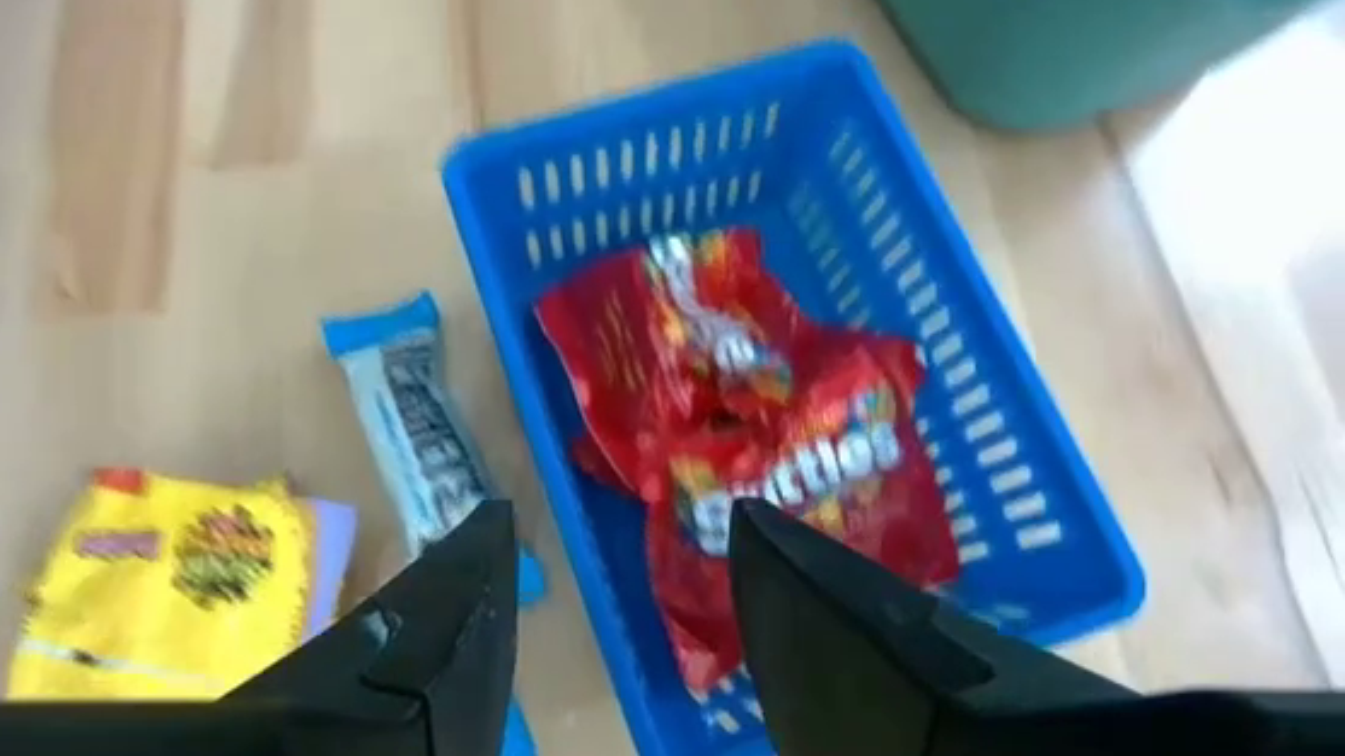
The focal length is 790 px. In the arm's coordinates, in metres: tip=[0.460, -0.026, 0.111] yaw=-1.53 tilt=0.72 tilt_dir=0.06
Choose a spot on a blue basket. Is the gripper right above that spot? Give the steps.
Blue basket: at (761, 146)
Where the gripper would land: (623, 592)
Offset right in the picture: about 0.043 m
Offset up in the picture: about 0.125 m
Picture right, in the arm's axes = (cos(yaw), sin(yaw)) = (cos(-1.53), sin(-1.53)) = (0.041, -0.999)
Picture up, in the arm's axes = (-sin(yaw), cos(yaw)) = (0.999, 0.041)
Move = offset right * picture right + offset up * picture up = 0.043 * (0.041, -0.999) + 0.125 * (0.999, 0.041) = (0.127, -0.038) m
Goal = tip + move = (0.460, -0.026) + (0.127, -0.038) = (0.587, -0.064) m
Length of the move = sqrt(0.127^2 + (-0.038)^2) = 0.133 m
Lined up (within 0.02 m)? 0.133 >= 0.02, so no
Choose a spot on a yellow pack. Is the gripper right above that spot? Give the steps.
Yellow pack: at (172, 585)
Where the gripper would land: (623, 592)
Offset right in the picture: about -0.105 m
Offset up in the picture: about 0.004 m
Picture right, in the arm's axes = (cos(yaw), sin(yaw)) = (cos(-1.53), sin(-1.53)) = (0.041, -0.999)
Picture up, in the arm's axes = (-sin(yaw), cos(yaw)) = (0.999, 0.041)
Move = offset right * picture right + offset up * picture up = -0.105 * (0.041, -0.999) + 0.004 * (0.999, 0.041) = (0.000, 0.105) m
Goal = tip + move = (0.460, -0.026) + (0.000, 0.105) = (0.460, 0.079) m
Length of the move = sqrt(0.000^2 + 0.105^2) = 0.105 m
Lined up (within 0.02 m)? 0.105 >= 0.02, so no
